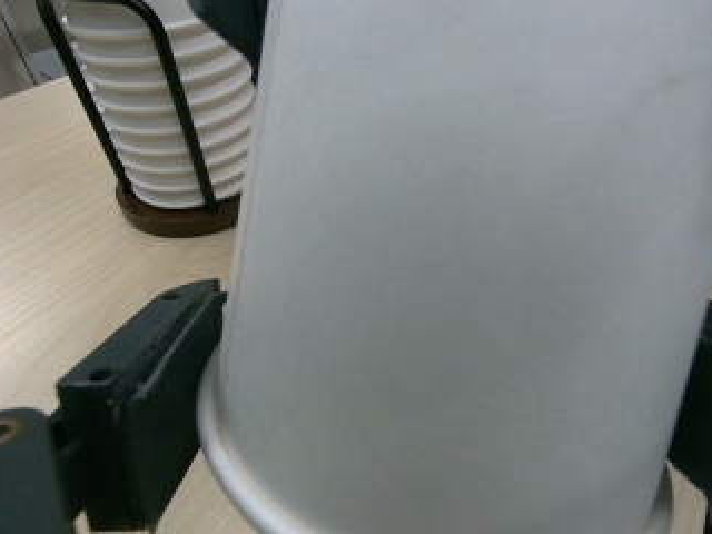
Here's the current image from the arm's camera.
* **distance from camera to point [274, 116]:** 6.2 centimeters.
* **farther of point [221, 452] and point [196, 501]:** Point [196, 501].
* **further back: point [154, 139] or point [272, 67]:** Point [154, 139].
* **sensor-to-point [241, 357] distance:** 7.1 centimeters.
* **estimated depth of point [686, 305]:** 6.0 centimeters.
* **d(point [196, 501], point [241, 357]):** 13.2 centimeters.
